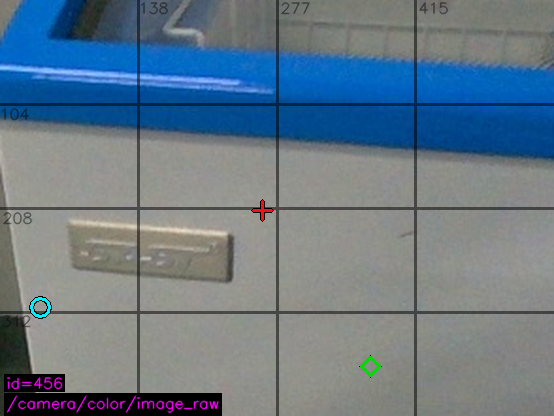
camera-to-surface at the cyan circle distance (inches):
13.0
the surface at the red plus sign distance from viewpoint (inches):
11.6
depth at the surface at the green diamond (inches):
13.0
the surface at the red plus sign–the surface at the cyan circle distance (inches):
4.6
